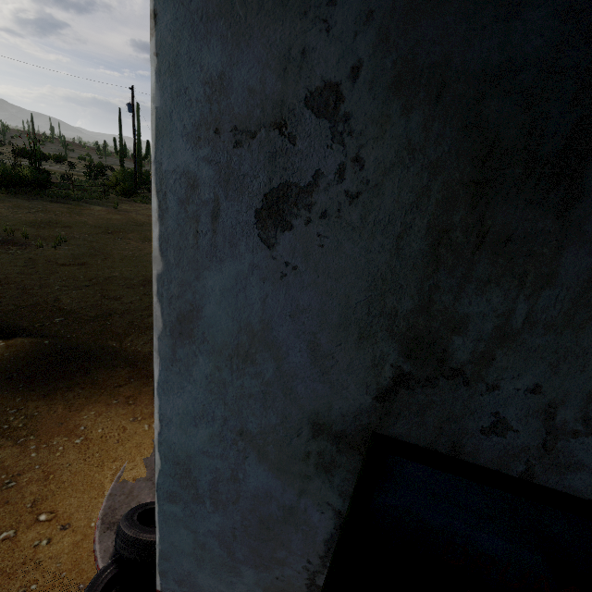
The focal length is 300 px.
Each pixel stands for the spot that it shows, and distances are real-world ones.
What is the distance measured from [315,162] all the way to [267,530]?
169 cm

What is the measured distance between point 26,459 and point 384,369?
4373 millimetres

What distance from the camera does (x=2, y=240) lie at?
33.0ft

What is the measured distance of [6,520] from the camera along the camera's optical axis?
281 centimetres

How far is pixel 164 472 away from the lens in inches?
61.0

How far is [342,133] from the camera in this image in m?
0.86

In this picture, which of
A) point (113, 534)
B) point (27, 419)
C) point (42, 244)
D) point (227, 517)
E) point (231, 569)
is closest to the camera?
point (227, 517)

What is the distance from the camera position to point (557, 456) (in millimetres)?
984

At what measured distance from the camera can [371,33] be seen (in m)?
0.77

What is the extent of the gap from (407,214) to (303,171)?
1.12 feet

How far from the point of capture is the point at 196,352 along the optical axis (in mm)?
1249

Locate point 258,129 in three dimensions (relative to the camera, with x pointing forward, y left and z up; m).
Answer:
(0.92, 0.12, 0.51)

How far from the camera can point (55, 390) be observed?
14.3 ft

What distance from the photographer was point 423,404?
3.45 feet

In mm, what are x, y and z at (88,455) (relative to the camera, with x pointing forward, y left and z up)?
(3523, 2472, -1899)

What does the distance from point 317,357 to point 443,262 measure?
54 cm

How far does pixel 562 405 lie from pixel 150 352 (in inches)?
231

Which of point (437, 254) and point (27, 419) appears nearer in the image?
point (437, 254)

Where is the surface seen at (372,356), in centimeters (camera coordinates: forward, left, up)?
(105, -27, -21)

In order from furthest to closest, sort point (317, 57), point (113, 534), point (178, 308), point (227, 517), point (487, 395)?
point (113, 534), point (227, 517), point (178, 308), point (487, 395), point (317, 57)

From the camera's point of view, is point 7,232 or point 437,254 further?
point 7,232

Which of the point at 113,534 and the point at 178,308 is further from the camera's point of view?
the point at 113,534

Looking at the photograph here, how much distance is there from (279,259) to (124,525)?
9.58 feet
